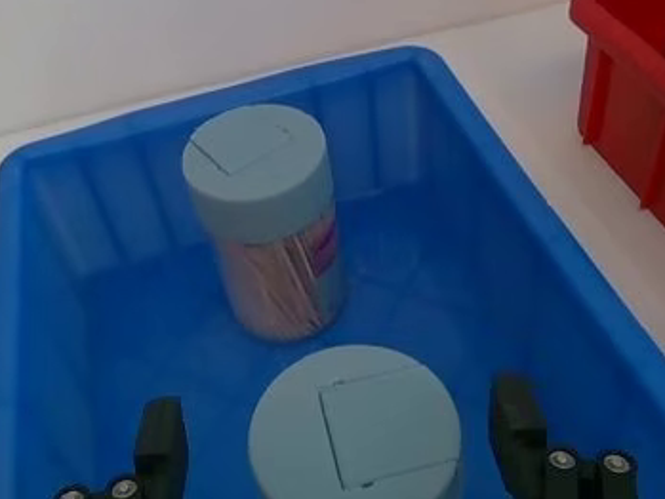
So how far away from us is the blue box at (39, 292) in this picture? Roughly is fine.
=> 25 cm
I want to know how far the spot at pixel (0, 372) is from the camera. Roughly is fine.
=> 21 cm
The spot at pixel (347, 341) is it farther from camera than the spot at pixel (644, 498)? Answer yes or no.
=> yes
